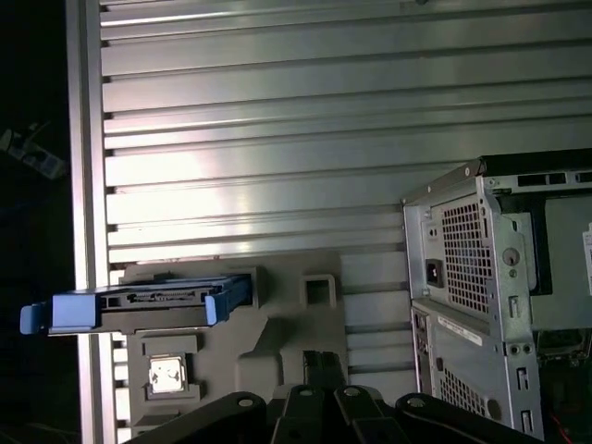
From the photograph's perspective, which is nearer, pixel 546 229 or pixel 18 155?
pixel 546 229

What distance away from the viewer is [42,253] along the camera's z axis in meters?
1.19

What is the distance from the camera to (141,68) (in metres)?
0.38

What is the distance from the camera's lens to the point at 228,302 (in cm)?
23.7

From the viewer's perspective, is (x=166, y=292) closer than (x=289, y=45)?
Yes

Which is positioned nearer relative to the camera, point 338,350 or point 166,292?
point 166,292

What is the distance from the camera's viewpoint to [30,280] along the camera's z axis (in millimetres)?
1184

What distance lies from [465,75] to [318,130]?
164mm

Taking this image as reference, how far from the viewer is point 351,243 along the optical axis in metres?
0.37

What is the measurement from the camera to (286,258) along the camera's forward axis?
1.205ft

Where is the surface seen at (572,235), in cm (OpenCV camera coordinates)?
(16.1, 0.5, 21.1)

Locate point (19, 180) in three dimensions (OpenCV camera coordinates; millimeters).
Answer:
(-916, -152, 1200)

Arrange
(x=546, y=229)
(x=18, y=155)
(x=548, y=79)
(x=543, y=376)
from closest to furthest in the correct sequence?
(x=546, y=229), (x=543, y=376), (x=548, y=79), (x=18, y=155)

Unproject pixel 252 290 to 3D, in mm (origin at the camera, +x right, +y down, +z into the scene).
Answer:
(-39, 58, 328)

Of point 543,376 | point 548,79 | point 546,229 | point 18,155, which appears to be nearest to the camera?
point 546,229

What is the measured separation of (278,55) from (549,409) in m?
0.44

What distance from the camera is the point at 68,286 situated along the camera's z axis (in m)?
1.18

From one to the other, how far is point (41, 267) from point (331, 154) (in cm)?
120.9

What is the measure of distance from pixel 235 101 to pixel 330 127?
10.3 cm

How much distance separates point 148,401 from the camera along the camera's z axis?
0.35 meters

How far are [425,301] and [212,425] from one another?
28.5 cm

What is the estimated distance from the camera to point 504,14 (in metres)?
0.38

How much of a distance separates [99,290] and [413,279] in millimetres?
271
